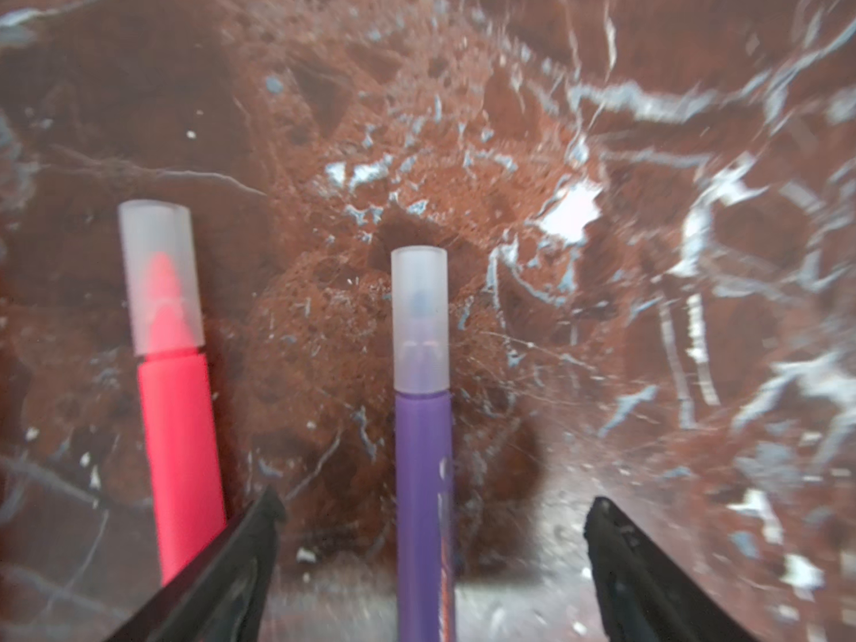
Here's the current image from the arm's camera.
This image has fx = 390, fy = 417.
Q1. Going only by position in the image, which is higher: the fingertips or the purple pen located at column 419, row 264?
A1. The purple pen located at column 419, row 264.

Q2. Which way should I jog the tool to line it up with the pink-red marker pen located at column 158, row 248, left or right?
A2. Left.

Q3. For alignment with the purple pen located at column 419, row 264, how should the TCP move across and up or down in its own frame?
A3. Left 0.3 cm, then up 4.9 cm.

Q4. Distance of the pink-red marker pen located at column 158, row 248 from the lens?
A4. About 9.9 cm.

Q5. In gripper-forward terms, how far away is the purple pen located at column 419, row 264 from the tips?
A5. About 3.4 cm.

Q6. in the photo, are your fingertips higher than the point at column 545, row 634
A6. Yes.

